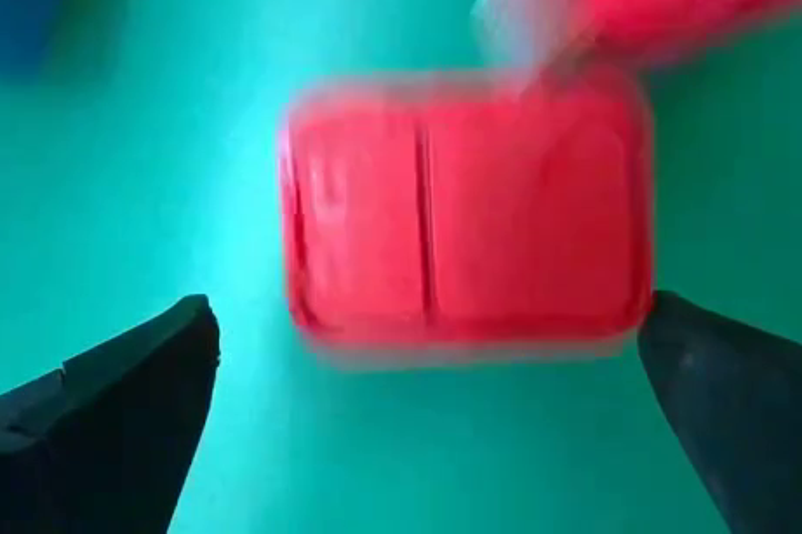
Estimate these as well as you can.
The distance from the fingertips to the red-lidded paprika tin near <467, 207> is 0.03 metres.
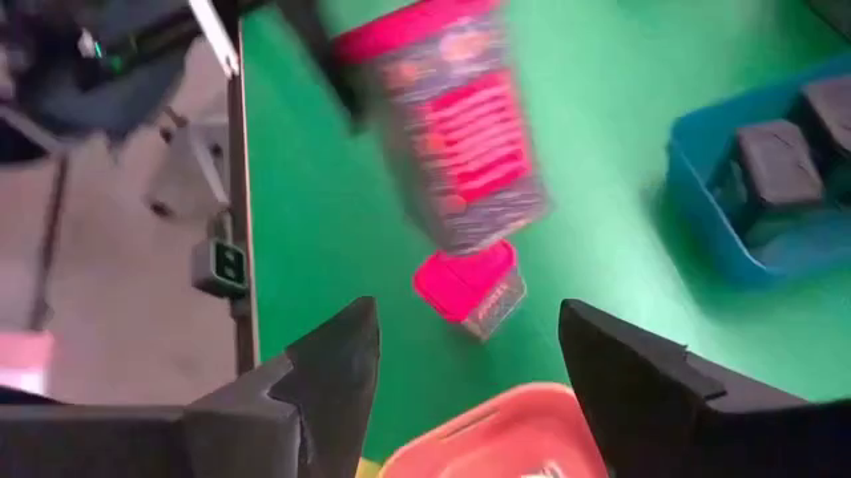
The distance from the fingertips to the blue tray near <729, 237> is 0.24 metres.
